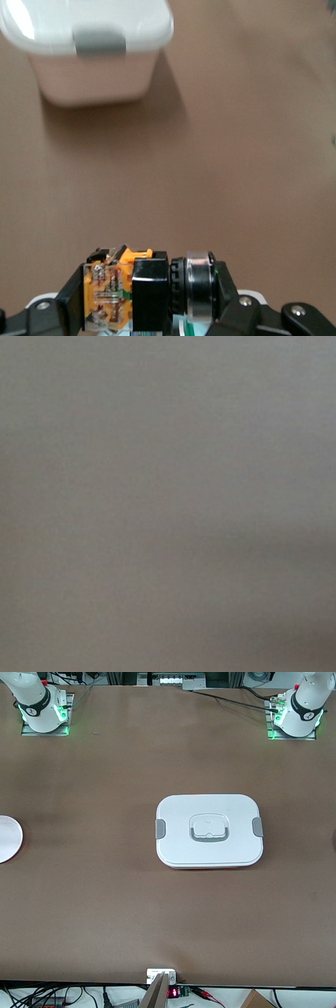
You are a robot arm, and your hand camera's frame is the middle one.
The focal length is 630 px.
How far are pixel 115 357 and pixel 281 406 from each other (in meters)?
0.156

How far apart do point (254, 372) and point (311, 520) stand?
0.137 meters

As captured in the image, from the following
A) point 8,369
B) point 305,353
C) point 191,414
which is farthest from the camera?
point 8,369

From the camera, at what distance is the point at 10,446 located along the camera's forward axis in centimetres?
62.1

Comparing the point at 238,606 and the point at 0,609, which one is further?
the point at 0,609

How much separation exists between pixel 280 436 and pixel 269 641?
0.615ft

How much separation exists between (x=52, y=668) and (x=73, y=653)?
0.096 feet

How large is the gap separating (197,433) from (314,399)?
106 mm

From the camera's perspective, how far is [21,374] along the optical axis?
23.96 inches

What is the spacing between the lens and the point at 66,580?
62.1 cm

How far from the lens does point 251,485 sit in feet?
1.818

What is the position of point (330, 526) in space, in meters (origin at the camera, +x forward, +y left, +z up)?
(0.537, -0.142, -0.019)

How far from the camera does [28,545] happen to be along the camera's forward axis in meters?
0.629

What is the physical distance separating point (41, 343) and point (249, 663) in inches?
13.82

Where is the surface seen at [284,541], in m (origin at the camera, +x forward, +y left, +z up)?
(0.551, -0.105, -0.034)

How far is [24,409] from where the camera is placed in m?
0.612

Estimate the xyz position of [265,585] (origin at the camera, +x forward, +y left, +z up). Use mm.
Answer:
(561, -89, -74)

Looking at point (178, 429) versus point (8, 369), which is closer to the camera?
point (178, 429)

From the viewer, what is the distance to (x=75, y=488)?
1.990 ft

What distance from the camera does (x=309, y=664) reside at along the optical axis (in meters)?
0.557

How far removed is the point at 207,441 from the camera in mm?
562

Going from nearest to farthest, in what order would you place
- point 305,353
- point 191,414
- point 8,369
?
point 305,353 < point 191,414 < point 8,369
